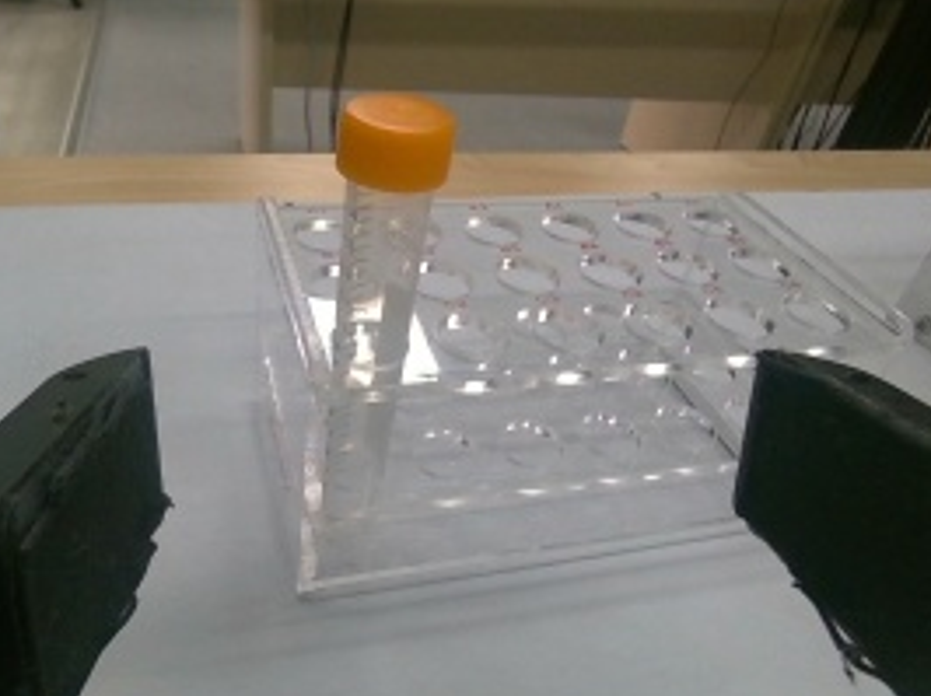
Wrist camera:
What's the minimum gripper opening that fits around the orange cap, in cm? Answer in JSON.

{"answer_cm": 2.0}

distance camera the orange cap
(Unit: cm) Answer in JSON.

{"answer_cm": 13.0}

